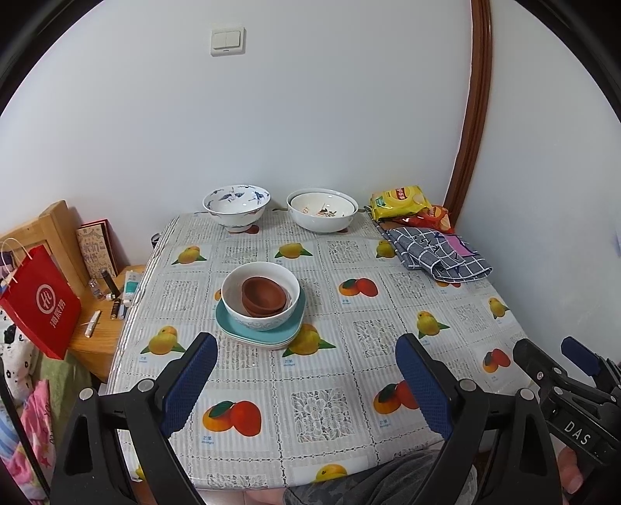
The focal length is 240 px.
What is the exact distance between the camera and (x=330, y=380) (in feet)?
1.074

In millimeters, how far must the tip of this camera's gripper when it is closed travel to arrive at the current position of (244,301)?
233

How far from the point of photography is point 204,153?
22.79 inches

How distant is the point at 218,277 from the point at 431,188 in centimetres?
77.6

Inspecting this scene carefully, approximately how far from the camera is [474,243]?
71.1cm

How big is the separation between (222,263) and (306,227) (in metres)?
0.229

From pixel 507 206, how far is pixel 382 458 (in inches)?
29.94

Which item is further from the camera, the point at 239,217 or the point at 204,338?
the point at 239,217

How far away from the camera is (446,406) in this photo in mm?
65

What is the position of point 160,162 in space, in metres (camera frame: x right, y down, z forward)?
(-0.436, -0.319, 0.561)

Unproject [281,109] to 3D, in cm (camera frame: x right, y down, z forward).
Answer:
(-6.7, -43.7, 54.2)

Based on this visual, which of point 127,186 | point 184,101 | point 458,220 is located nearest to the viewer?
point 184,101

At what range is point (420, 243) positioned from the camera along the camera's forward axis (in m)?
0.573

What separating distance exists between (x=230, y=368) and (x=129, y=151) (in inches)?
26.87

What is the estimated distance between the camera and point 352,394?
1.023ft

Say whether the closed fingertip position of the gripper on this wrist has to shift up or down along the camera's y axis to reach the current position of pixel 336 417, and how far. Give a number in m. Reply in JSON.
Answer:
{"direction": "down", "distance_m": 0.168}

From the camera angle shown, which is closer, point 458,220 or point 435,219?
point 435,219

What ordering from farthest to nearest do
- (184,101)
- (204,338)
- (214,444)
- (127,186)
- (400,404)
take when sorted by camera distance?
(127,186), (184,101), (400,404), (214,444), (204,338)

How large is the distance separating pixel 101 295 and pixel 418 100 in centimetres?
120.5

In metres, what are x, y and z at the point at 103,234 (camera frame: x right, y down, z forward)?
(-0.699, -0.125, 0.591)

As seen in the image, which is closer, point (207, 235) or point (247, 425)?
point (247, 425)

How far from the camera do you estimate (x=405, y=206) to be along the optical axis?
63.8cm

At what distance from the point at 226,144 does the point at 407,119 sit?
0.553m

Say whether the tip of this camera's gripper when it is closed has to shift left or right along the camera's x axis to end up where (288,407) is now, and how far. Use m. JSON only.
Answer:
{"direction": "left", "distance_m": 0.025}

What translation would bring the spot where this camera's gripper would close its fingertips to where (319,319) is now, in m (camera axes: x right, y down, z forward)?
(0.023, 0.052, 0.286)

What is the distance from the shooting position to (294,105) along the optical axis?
0.539 metres

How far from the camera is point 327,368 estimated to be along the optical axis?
343mm
